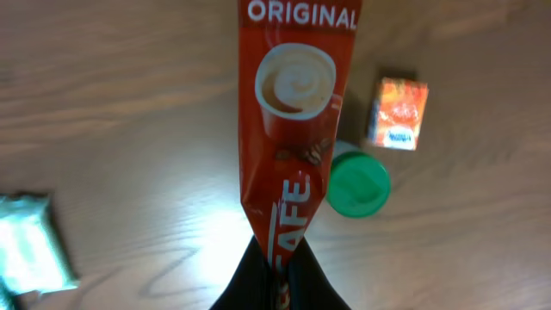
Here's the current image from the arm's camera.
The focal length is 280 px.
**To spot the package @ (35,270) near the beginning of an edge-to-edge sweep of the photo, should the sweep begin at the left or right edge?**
left

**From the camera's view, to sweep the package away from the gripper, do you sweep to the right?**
no

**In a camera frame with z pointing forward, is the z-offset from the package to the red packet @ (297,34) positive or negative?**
negative

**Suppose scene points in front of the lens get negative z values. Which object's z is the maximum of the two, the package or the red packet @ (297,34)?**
the red packet

